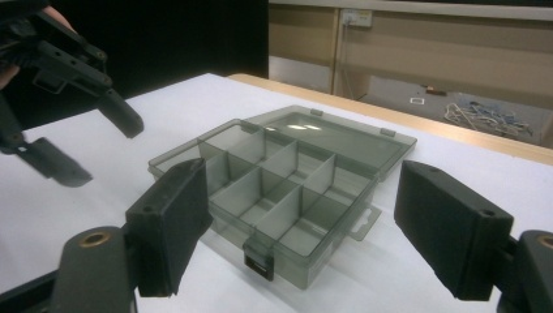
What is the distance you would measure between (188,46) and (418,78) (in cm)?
121.5

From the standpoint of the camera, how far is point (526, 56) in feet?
4.06

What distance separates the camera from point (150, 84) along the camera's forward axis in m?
0.95

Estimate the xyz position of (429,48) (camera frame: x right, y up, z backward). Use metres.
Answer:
(0.794, 0.558, -1.443)

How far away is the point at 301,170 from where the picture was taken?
334 mm

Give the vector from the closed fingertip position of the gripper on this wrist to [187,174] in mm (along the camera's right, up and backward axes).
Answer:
(-36, 3, 26)

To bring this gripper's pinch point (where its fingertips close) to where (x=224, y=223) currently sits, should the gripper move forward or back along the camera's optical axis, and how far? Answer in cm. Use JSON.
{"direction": "forward", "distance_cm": 12.6}

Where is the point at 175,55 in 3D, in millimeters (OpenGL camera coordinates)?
(-356, 365, -1008)

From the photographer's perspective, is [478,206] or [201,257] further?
[201,257]

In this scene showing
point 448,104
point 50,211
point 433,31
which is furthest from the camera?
point 448,104

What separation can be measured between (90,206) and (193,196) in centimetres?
27.0

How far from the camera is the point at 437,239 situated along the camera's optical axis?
0.08 meters

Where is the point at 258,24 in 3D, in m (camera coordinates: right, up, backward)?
(-0.076, 0.627, -1.326)

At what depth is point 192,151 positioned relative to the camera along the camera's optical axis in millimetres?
325

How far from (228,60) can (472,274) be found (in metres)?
1.29

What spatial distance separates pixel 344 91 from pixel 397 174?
5.425ft

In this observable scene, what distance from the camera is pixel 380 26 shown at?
60.04 inches

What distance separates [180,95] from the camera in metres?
0.55

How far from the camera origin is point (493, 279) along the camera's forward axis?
6.9cm

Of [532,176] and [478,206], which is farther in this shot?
[532,176]

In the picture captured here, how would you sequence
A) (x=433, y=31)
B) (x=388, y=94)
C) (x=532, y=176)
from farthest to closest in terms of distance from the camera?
(x=388, y=94) → (x=433, y=31) → (x=532, y=176)

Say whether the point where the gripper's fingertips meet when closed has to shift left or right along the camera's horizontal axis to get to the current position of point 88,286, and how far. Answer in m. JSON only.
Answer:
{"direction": "left", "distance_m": 0.043}

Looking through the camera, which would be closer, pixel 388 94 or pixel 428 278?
pixel 428 278

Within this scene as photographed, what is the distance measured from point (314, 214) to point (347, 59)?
5.468 ft

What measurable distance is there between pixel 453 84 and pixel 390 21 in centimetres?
46.2

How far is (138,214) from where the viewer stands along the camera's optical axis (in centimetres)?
6.6

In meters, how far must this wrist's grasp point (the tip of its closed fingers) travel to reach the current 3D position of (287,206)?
0.14
